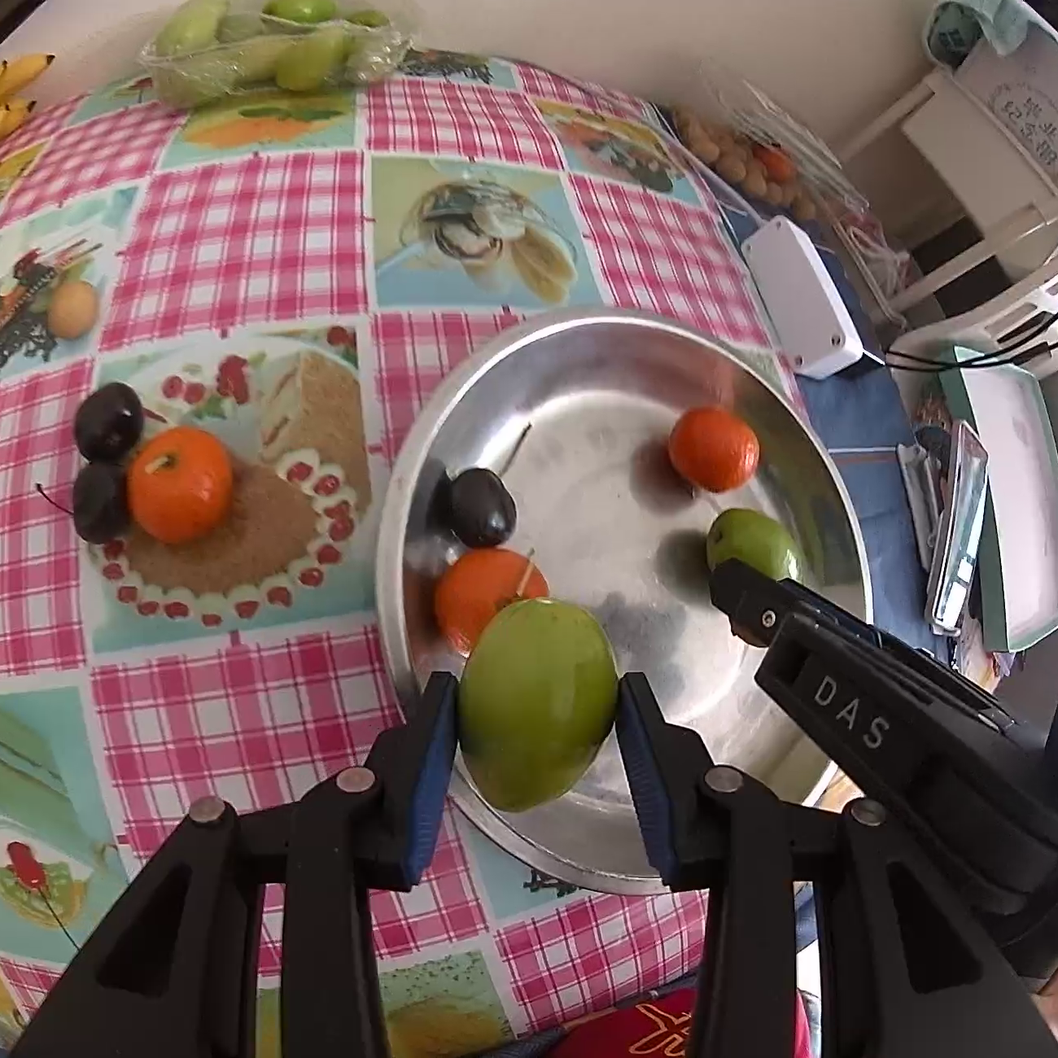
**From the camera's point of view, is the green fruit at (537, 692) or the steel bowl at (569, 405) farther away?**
the steel bowl

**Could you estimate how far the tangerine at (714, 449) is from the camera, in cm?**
approx. 19.7 centimeters

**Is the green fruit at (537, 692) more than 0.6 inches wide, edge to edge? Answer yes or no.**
yes

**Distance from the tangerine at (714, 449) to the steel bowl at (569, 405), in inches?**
approx. 2.5 inches

